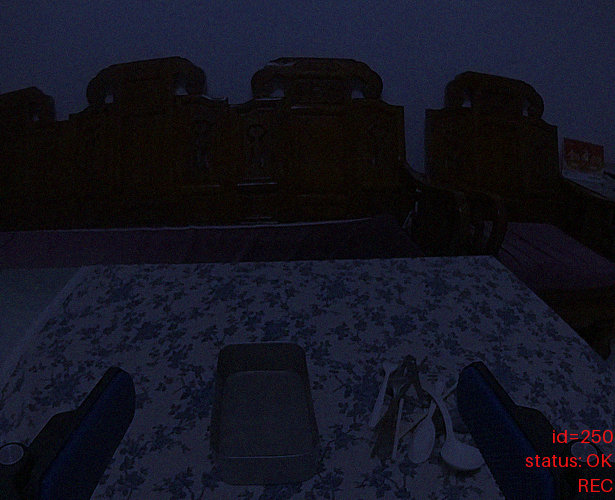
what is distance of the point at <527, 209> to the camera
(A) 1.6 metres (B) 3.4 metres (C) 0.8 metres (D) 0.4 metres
A
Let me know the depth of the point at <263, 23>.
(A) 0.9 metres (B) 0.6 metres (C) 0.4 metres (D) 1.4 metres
D
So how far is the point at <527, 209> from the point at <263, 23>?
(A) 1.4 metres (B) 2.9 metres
A
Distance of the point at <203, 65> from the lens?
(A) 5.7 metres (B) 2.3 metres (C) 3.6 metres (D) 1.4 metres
D
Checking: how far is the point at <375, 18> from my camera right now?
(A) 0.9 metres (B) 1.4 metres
B
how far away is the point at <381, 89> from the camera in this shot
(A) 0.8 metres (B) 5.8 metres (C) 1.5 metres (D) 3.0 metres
C
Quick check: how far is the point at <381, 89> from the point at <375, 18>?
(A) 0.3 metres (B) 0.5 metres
A
